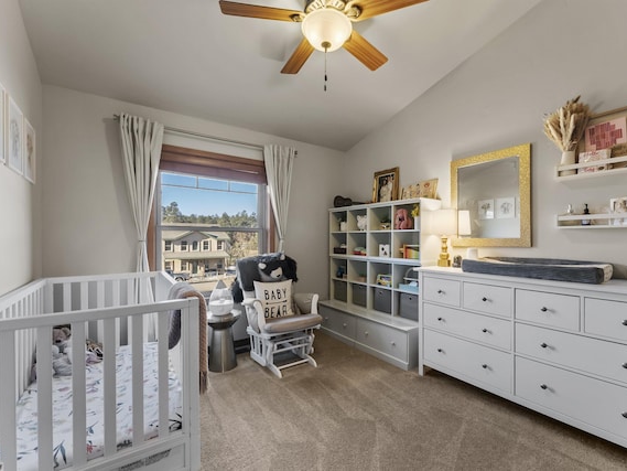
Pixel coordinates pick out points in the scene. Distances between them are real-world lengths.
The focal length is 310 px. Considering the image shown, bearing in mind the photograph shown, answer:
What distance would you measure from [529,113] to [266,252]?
2.80 m

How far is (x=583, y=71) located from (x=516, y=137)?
1.80 ft

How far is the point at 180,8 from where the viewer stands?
6.68 feet

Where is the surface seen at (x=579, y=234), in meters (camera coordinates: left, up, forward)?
(-1.85, 0.01, 2.10)

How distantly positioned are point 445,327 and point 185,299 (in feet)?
6.51

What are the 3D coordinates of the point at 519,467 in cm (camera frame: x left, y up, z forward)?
(-106, -119, 156)

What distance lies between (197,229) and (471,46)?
9.92 feet

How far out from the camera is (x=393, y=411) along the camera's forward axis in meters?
2.06

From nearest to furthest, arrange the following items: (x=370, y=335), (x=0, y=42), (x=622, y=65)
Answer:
1. (x=0, y=42)
2. (x=622, y=65)
3. (x=370, y=335)

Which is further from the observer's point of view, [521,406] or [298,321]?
[298,321]

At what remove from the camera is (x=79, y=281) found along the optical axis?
7.80 ft

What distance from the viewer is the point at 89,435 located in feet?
3.99

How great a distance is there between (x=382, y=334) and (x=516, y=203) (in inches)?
63.9

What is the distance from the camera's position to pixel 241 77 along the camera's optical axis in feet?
8.77

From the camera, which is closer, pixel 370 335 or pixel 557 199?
pixel 557 199

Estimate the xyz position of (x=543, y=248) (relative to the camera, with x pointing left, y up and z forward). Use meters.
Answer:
(-1.74, -0.10, 2.28)

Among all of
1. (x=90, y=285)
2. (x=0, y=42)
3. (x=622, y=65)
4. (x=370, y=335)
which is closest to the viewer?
(x=0, y=42)

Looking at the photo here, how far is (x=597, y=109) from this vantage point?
2013 mm

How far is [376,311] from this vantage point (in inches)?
131

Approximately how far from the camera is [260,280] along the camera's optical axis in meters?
3.00

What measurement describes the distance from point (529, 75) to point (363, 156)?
185 centimetres

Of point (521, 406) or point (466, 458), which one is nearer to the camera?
point (466, 458)

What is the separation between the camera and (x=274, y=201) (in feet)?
11.5
